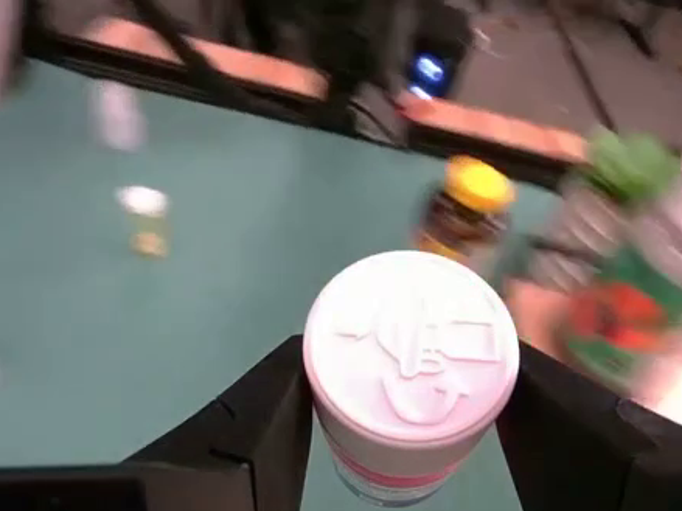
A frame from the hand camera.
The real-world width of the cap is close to 3.7 cm.
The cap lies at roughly 8.6 cm from the camera.
